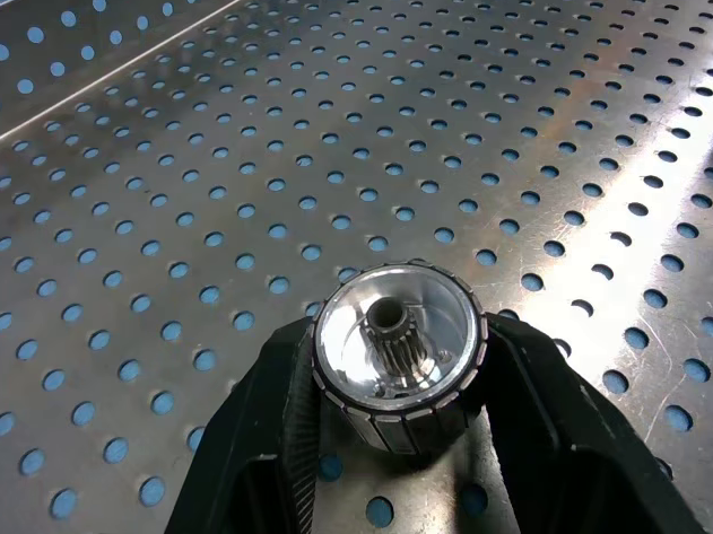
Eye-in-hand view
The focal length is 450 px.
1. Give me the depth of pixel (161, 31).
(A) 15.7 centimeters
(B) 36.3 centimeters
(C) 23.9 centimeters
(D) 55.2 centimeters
(C)
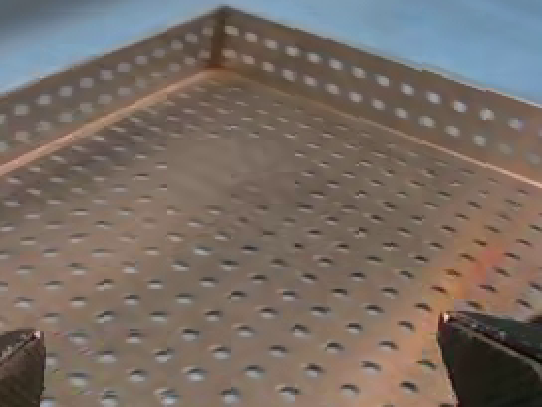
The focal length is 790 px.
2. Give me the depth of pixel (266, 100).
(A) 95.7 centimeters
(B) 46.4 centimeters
(B)
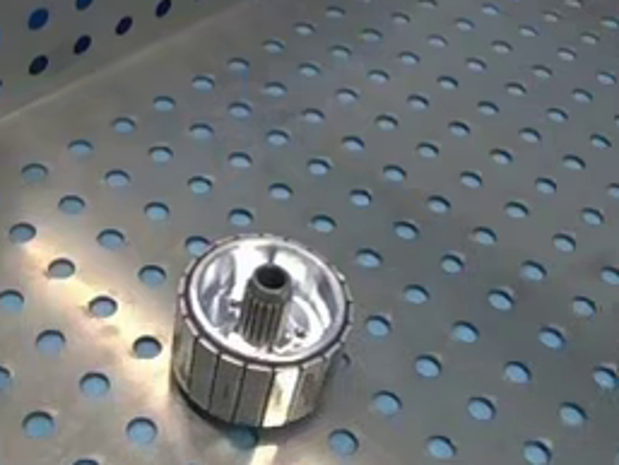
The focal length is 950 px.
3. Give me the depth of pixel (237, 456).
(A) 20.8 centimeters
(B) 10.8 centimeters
(A)
